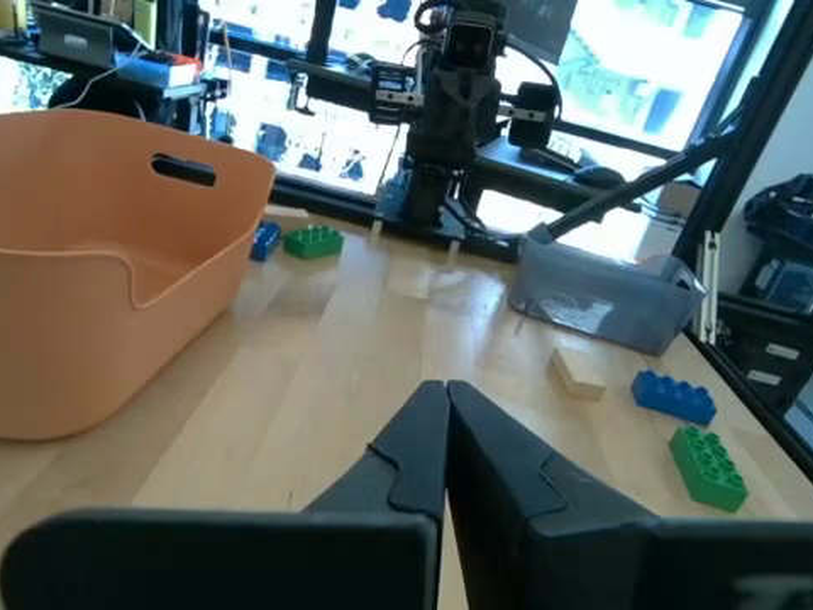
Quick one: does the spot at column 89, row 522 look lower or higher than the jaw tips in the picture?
lower

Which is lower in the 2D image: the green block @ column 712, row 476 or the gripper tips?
the green block @ column 712, row 476

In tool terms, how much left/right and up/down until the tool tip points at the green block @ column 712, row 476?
21.1 cm to the right; 18.4 cm down

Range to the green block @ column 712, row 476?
38.0 cm

